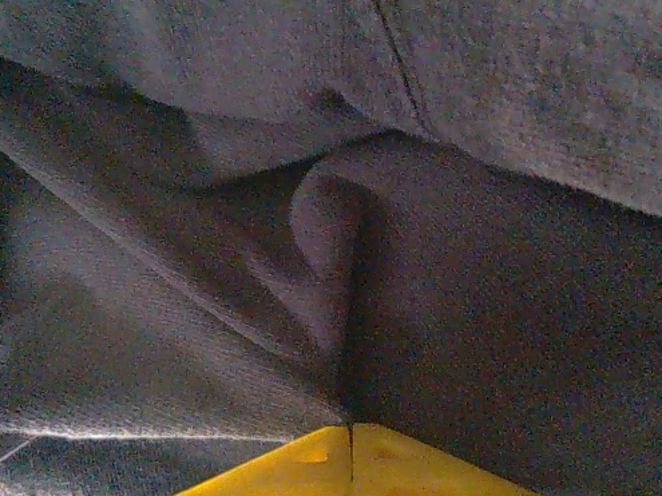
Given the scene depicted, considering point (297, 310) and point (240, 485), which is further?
point (297, 310)

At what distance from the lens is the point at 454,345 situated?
92 millimetres

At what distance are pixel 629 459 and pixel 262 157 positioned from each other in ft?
0.26

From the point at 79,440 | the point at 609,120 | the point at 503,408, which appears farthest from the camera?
the point at 79,440

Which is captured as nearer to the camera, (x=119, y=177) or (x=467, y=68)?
(x=467, y=68)

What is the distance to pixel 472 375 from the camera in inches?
3.54

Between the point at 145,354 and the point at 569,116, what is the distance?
8.3cm

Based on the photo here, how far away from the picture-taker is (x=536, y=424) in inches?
3.35

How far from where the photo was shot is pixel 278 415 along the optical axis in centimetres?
9.0

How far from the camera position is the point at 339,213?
96mm

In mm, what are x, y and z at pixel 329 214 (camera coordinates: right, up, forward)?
(0, 6, 96)

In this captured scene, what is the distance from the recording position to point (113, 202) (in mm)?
99

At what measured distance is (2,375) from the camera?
10.8 centimetres

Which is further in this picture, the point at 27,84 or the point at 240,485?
the point at 27,84

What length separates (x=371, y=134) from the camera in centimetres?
9.0

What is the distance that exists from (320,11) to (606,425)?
7.5cm

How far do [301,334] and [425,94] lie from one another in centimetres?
4.6

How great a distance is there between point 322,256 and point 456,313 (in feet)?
0.08

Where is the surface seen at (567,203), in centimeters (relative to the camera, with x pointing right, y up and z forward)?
(3.9, 0.7, 8.6)

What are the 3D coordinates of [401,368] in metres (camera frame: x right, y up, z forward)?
(0.013, -0.022, 0.095)

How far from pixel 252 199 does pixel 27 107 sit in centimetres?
4.7

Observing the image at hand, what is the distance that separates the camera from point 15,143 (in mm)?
101

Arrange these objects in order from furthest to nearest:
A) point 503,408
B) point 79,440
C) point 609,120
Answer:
point 79,440, point 503,408, point 609,120
